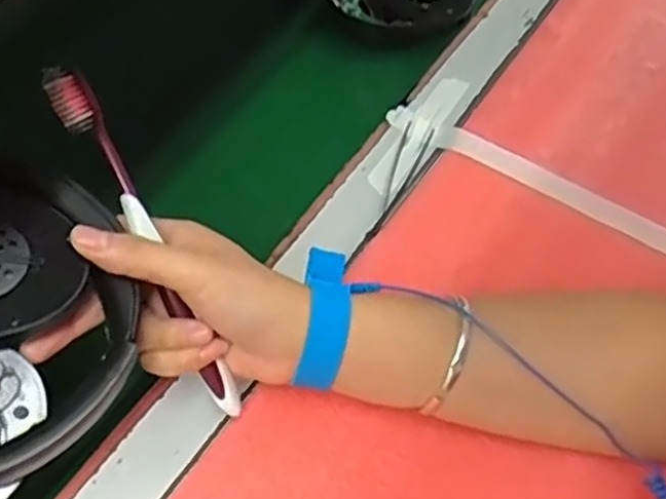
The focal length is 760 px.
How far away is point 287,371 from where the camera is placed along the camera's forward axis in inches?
14.30

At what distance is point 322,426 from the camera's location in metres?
0.39

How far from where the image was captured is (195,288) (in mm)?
335

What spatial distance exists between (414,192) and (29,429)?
280 mm

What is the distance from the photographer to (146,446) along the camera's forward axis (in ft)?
1.26

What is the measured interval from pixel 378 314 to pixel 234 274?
0.239 ft

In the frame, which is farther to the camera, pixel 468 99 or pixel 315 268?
pixel 468 99

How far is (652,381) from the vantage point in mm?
372

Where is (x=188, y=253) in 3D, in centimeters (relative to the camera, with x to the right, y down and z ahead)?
(-6.6, 0.2, 34.0)

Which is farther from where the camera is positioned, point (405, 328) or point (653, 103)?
point (653, 103)

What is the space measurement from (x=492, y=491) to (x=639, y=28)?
367mm

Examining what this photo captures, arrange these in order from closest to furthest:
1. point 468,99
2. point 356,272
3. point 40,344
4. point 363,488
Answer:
1. point 40,344
2. point 363,488
3. point 356,272
4. point 468,99

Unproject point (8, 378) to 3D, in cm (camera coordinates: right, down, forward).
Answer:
(-14.3, 5.7, 32.4)

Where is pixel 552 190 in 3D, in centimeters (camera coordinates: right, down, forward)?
(13.9, -3.8, 49.2)

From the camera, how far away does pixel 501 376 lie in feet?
1.19

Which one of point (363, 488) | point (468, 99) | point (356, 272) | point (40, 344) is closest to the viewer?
point (40, 344)

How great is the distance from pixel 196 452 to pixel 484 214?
0.752ft

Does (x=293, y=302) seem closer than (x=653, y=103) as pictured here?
Yes

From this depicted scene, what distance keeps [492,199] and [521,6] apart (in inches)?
7.73

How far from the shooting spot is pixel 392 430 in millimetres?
395

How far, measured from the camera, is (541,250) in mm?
477

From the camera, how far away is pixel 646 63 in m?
0.56

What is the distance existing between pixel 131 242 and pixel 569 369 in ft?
0.73
